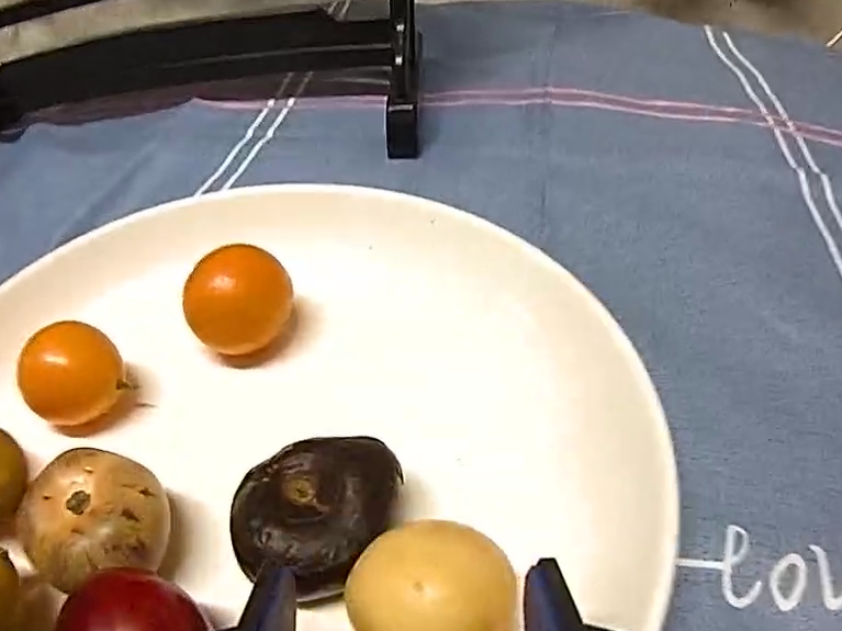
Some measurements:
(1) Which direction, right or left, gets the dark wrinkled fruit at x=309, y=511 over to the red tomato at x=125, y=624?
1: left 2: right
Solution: 1
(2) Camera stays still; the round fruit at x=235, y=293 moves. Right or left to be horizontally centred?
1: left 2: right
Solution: 2
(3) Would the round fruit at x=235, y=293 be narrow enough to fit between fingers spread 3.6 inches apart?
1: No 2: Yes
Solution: 2
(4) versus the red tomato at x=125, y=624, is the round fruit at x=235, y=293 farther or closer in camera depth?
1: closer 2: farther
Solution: 2
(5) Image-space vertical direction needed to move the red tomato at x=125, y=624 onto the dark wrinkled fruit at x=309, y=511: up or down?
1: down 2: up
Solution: 2
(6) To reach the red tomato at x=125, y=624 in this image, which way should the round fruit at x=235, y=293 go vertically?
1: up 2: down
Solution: 2
